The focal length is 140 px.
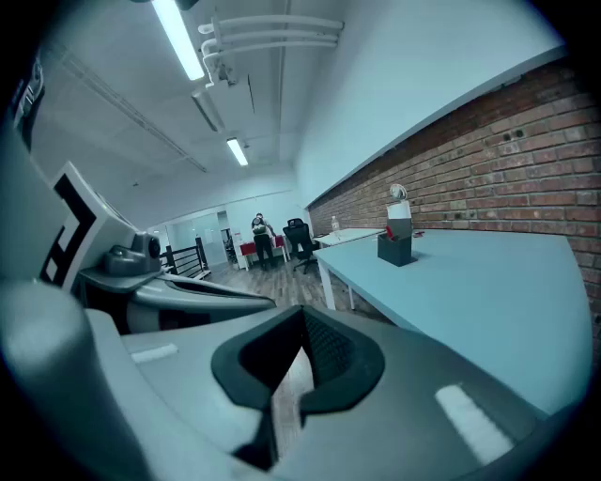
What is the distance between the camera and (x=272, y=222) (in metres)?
4.106

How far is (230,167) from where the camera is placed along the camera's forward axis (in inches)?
152.58

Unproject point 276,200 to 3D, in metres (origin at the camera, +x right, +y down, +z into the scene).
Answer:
(-0.758, -1.112, 4.085)

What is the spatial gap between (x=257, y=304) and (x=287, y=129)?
3482mm

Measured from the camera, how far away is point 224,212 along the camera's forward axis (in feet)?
14.334

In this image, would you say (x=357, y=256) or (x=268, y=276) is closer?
(x=357, y=256)

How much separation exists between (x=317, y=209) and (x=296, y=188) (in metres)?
1.311

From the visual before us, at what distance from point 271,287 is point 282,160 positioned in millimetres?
3682

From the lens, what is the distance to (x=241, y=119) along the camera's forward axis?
2074 millimetres

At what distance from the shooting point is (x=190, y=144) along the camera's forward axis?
2281 millimetres

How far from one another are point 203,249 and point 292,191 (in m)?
3.395

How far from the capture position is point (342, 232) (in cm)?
170.4

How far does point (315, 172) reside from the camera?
2.379 m

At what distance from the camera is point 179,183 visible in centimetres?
363.5

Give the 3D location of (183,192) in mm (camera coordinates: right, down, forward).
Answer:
(-3831, -1488, 3689)

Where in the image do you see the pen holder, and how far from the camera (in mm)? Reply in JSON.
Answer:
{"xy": [394, 249], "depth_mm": 452}

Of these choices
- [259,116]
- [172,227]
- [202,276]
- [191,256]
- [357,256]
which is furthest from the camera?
[172,227]

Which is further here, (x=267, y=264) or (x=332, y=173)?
(x=267, y=264)
